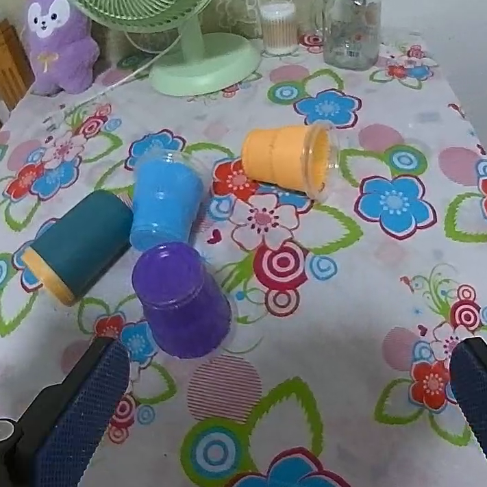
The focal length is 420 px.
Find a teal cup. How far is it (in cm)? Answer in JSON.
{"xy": [80, 247], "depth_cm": 34.3}
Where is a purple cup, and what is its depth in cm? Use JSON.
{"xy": [183, 302], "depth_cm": 26.9}
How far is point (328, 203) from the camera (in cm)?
41.5
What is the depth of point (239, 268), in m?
0.372
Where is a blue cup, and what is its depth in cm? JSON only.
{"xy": [164, 203], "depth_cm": 35.6}
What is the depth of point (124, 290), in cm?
36.6
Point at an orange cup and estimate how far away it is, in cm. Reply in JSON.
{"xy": [289, 159], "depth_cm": 38.3}
